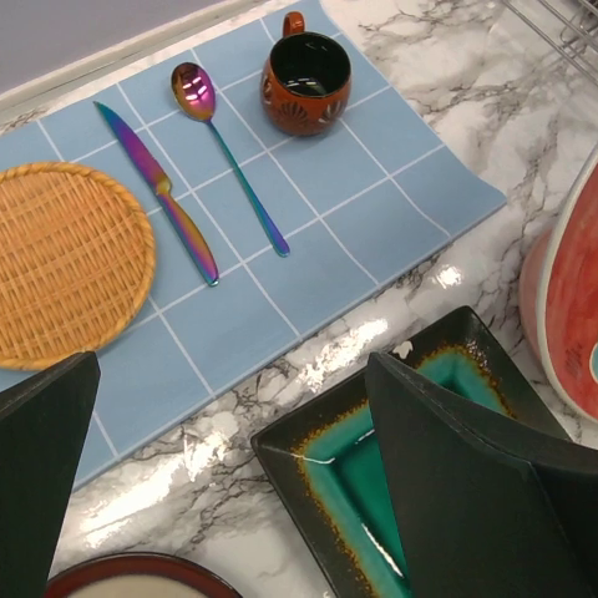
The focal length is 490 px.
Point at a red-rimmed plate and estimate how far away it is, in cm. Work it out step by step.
Location: (130, 573)
Edge pixels: (56, 575), (216, 575)
Size in the image = 216 - 56 = 160 px
Real size ~ 10.3 cm
Distance = focal length * real size / size in the image = 490 * 10.3 / 160 = 31.5 cm
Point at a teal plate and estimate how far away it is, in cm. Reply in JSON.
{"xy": [318, 454], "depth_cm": 35.6}
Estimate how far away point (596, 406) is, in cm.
27.5
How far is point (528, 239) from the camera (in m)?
0.441
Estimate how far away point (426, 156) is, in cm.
46.2
